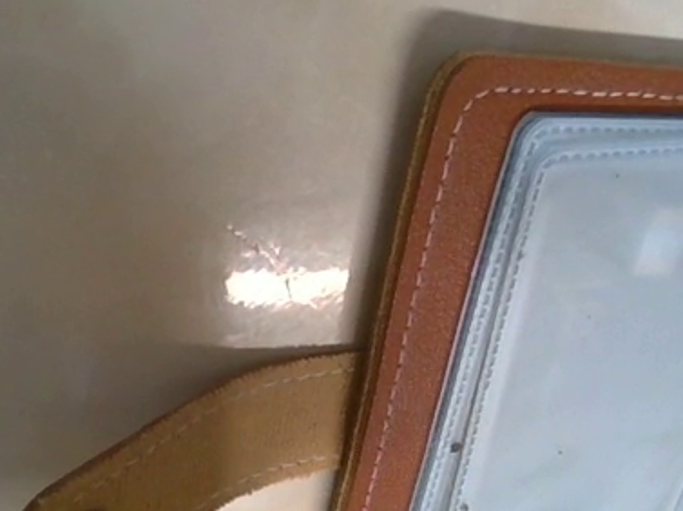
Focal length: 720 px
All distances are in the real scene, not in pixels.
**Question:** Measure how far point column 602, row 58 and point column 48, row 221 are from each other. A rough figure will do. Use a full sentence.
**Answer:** The vector from point column 602, row 58 to point column 48, row 221 has a length of 7 cm.

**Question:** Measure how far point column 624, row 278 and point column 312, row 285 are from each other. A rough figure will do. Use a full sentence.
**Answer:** The vector from point column 624, row 278 to point column 312, row 285 has a length of 5 cm.

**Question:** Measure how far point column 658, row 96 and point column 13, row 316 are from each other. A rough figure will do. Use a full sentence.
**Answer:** The vector from point column 658, row 96 to point column 13, row 316 has a length of 9 cm.

